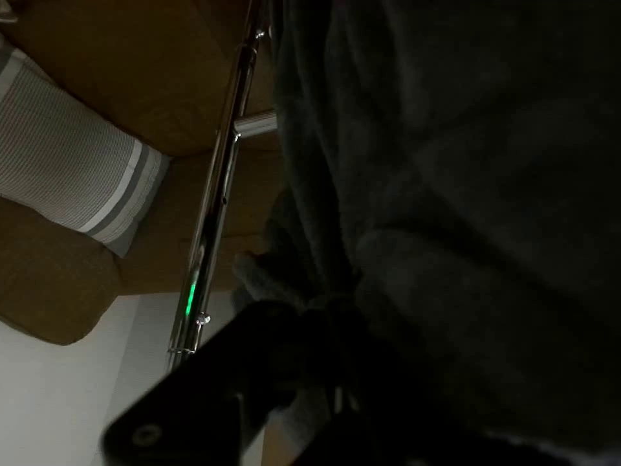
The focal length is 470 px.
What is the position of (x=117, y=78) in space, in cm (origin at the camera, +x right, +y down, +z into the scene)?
(-40.9, -32.7, 99.5)

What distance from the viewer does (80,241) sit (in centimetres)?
120.7

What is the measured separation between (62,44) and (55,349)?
0.881m

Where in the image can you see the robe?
(494, 161)

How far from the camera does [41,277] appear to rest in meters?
1.176

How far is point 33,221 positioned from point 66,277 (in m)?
0.169

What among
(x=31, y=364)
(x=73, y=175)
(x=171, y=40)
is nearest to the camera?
(x=171, y=40)

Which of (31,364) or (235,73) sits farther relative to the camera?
(31,364)

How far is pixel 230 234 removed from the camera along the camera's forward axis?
1.134 metres

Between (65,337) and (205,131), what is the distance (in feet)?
2.237

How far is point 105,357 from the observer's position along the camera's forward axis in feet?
4.858

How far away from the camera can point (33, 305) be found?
46.87 inches

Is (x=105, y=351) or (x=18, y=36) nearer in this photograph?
(x=18, y=36)

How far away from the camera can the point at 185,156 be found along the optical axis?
4.109ft

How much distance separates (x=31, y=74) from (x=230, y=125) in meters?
0.724

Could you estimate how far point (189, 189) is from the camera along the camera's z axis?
122.3 centimetres

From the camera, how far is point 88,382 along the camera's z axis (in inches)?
57.07

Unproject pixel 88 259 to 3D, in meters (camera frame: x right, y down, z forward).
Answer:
(-0.584, 0.069, 1.235)
